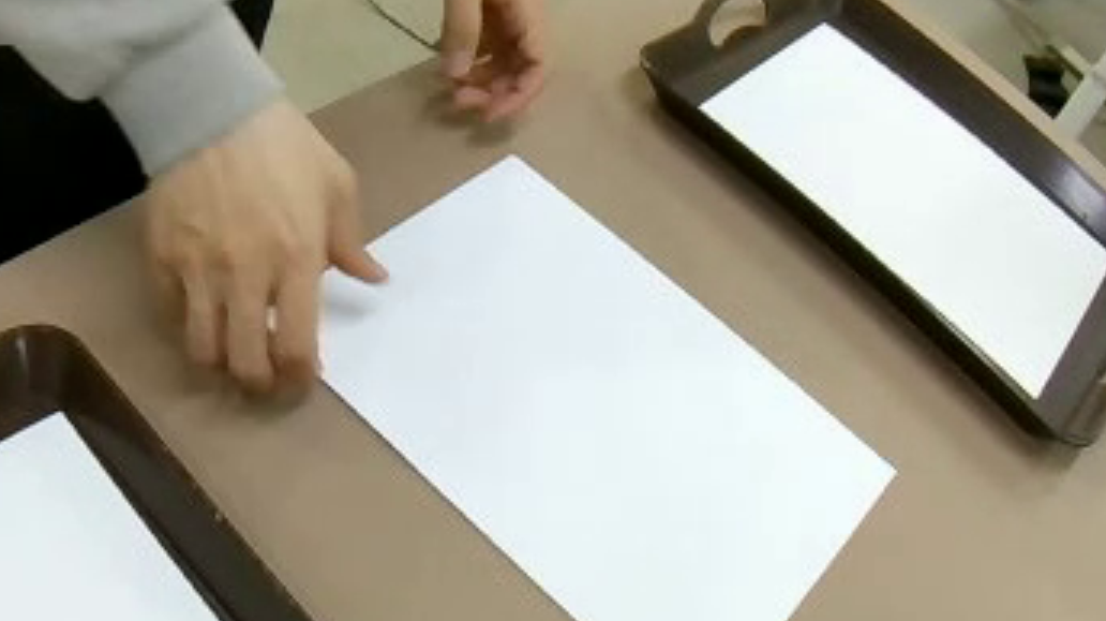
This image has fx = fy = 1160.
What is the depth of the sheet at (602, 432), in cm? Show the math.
True span: about 29.8 cm
Endpoints: (380, 238), (798, 604)
Span in the image = sqrt((798 - 380)^2 + (604 - 238)^2) = 556 px
Depth = focal length * true span / span in the image = 1160 * 29.8 / 556 = 62.2 cm
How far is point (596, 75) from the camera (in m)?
0.752
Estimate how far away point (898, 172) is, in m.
0.757
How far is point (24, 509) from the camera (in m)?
0.504
